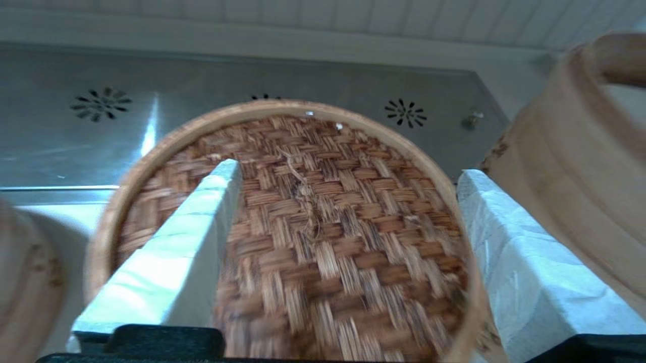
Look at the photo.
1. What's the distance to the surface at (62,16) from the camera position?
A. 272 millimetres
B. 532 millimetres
B
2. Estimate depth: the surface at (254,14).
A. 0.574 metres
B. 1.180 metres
A
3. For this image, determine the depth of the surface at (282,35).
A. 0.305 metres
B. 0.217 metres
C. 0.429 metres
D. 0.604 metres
D
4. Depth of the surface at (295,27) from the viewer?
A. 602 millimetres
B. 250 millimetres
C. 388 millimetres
A
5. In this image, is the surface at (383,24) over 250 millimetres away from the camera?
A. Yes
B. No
A
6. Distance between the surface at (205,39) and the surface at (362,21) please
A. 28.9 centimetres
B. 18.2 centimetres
A
